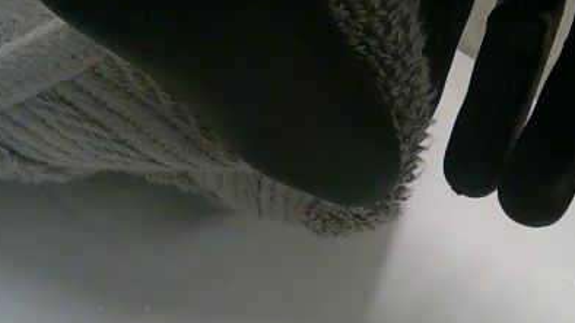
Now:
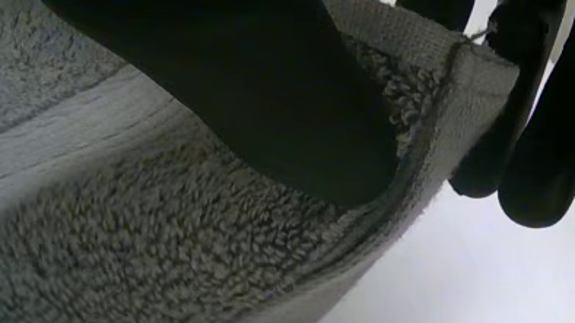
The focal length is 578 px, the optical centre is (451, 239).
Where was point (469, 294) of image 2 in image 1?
[557, 261]
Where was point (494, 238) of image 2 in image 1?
hidden
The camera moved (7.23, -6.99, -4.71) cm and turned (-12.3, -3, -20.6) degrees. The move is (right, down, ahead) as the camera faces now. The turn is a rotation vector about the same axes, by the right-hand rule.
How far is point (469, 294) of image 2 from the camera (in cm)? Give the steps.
Match in image 1: (557, 261)
Lens distortion: small
Without the rotation = (557, 261) rotated by (12.3, 3, 20.6) degrees = (597, 181)
Parallax in x = 597 - 469 = 128 px
Pixels from centre = 597 - 451 = 146 px
Depth = (focal length * move right - pixels from centre * move ahead) / parallax = (578 * 7.23 - 146 * (-4.71)) / 128 = (4178.94 - (-687.66)) / 128 = 4866.6 / 128 = 38.0 cm
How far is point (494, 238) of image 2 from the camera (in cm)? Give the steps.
Match in image 1: hidden, so can't triangulate
Depth by eye: about 42.6 cm
